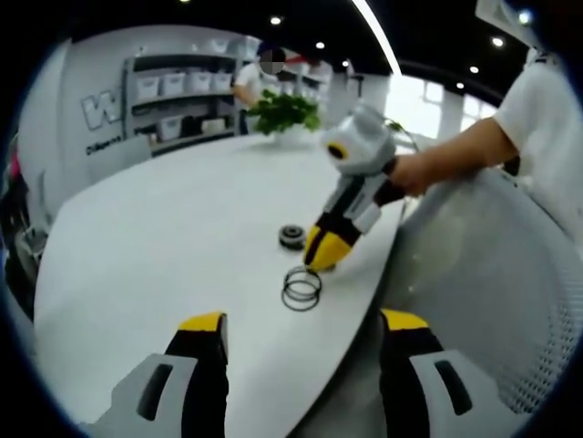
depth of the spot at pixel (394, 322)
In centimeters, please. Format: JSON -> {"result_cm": 8.5}
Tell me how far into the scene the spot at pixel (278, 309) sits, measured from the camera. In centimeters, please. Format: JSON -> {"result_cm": 20.0}
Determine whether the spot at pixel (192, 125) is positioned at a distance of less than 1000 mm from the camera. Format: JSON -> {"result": false}
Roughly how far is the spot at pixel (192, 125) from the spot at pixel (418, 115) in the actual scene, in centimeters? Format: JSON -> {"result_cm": 480.1}
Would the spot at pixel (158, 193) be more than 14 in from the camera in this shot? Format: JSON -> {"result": true}
